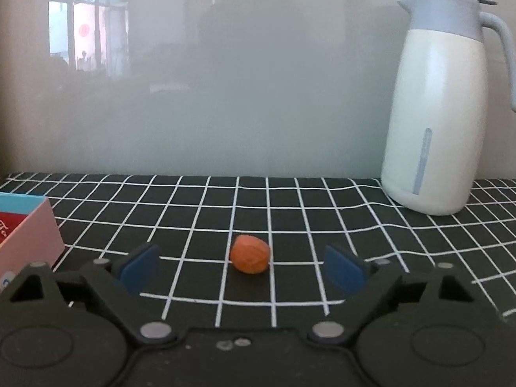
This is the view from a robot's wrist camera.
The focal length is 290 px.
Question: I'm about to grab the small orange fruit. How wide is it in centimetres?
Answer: 3.2 cm

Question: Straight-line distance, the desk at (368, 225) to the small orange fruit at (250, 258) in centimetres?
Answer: 14.1 cm

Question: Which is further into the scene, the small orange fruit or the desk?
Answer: the desk

